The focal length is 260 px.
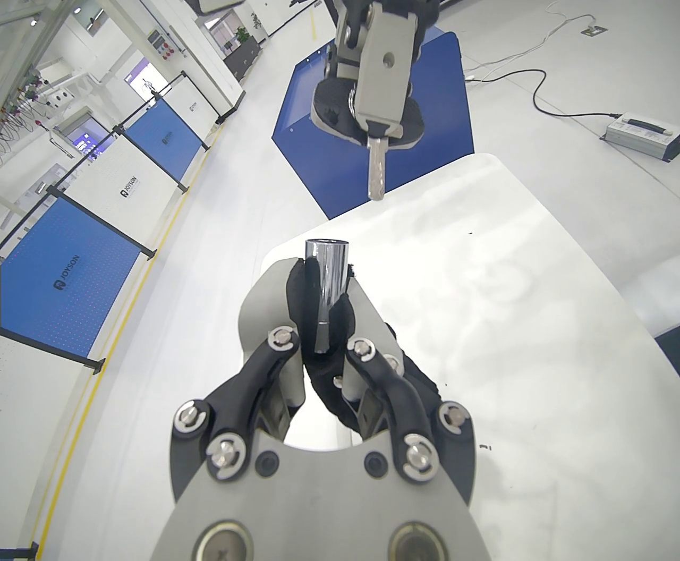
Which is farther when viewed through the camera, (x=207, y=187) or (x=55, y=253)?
(x=207, y=187)

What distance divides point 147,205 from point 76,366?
213.9cm

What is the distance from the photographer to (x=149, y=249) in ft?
10.606

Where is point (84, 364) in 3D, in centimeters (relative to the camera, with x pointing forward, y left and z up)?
(215.5, 217.0, -71.4)

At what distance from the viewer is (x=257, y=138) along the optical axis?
3.453m

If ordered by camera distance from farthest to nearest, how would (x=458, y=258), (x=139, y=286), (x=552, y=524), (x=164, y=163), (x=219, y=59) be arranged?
(x=219, y=59)
(x=164, y=163)
(x=139, y=286)
(x=458, y=258)
(x=552, y=524)

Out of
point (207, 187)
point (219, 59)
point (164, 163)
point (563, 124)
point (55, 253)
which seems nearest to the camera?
point (563, 124)

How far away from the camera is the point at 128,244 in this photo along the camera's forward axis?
294.2 cm

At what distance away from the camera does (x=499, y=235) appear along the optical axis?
15.86 inches

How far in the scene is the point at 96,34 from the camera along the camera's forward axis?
3813mm

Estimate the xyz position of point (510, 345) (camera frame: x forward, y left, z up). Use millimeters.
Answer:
(316, -237, -77)

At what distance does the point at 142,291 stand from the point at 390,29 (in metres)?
3.334

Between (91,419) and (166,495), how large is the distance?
1.341m

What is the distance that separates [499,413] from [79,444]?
2855 millimetres

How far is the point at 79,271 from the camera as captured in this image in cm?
240.4

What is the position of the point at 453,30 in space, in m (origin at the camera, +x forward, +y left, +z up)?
(2.330, -1.285, 2.554)

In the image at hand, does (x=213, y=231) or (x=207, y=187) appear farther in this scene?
(x=207, y=187)

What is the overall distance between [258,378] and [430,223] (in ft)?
1.614

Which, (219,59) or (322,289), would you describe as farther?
(219,59)

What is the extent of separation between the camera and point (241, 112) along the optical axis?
5.024 meters

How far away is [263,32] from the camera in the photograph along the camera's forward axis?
5.493 meters

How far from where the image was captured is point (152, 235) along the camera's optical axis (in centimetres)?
333.5

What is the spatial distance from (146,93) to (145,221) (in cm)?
317.5
